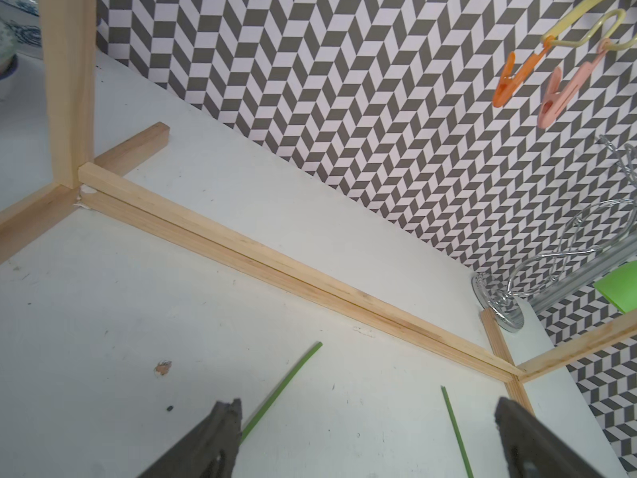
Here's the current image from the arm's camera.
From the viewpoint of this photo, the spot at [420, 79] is 16.5 inches away.
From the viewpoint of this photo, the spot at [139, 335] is 8.8 inches away.
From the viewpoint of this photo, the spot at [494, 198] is 20.4 inches away.
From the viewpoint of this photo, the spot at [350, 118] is 18.3 inches away.
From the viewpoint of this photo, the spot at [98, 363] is 8.0 inches away.
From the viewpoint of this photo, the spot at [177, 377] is 8.5 inches away.
